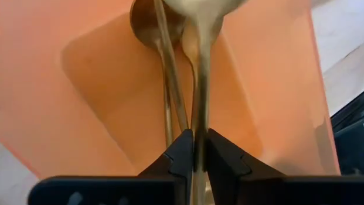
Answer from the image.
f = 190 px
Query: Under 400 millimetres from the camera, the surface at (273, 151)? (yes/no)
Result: Yes
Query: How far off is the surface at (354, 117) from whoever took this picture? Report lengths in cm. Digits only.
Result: 19.6
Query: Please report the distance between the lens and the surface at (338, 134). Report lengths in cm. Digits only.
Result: 19.8
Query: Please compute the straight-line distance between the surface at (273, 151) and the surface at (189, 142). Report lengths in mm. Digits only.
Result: 137
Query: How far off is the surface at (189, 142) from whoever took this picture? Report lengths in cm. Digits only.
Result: 8.4
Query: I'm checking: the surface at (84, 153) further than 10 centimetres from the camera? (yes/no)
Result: Yes
